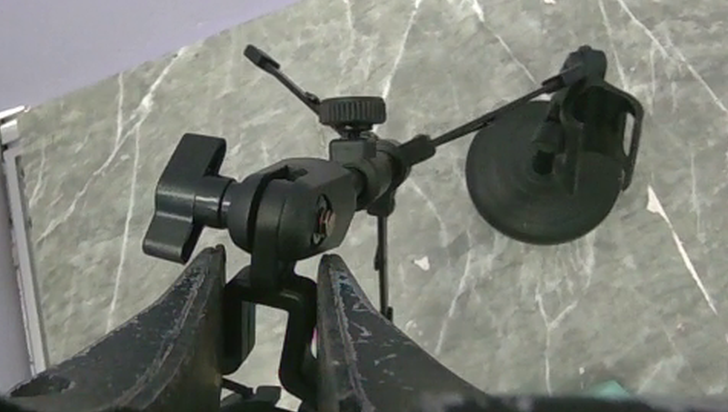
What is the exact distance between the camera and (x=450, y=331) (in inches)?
20.02

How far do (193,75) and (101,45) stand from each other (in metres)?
0.088

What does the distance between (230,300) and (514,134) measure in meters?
0.418

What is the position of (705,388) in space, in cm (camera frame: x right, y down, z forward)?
(23.3, 12.5, 47.7)

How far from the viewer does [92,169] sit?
0.591 metres

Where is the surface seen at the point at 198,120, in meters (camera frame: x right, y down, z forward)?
(-0.152, -0.078, 0.588)

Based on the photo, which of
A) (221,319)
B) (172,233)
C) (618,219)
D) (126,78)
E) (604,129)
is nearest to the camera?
(221,319)

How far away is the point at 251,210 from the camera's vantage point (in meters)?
0.148

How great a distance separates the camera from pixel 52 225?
0.579m

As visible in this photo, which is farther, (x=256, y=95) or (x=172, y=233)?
(x=256, y=95)

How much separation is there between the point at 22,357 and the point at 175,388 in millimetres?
574

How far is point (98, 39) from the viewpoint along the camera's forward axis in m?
0.576

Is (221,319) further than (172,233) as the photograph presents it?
No

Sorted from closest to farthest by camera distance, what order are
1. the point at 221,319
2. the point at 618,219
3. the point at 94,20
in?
1. the point at 221,319
2. the point at 618,219
3. the point at 94,20

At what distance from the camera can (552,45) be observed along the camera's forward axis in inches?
22.05

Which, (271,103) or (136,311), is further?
(271,103)

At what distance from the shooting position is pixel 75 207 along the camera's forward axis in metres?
0.581

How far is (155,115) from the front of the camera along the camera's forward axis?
23.46 inches

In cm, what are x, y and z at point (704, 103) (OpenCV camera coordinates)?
(26.1, -8.0, 53.1)

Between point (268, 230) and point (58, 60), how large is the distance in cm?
52.8

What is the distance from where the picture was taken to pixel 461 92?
56.1 centimetres

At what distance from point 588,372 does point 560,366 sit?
0.019 m
